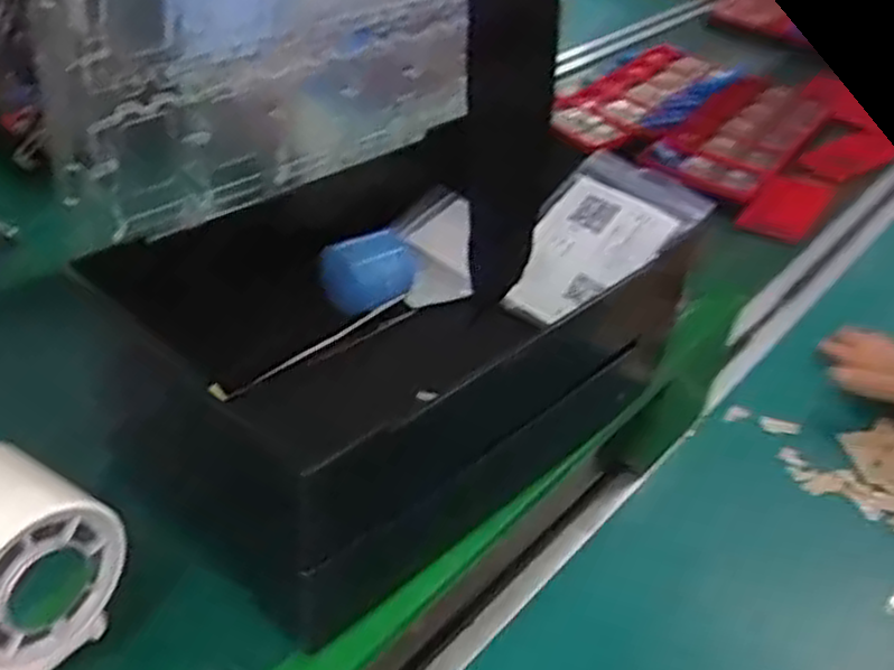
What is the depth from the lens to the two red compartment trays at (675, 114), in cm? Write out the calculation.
Opposite edges: (567, 90), (796, 157)
Actual size across the line of sight ≈ 28.6 cm
Size in the image = sqrt((796 - 567)^2 + (157 - 90)^2) = 239 px
Focal length ≈ 900 px
Distance from the camera = focal length * actual size / size in the image = 900 * 28.6 / 239 = 107.7 cm
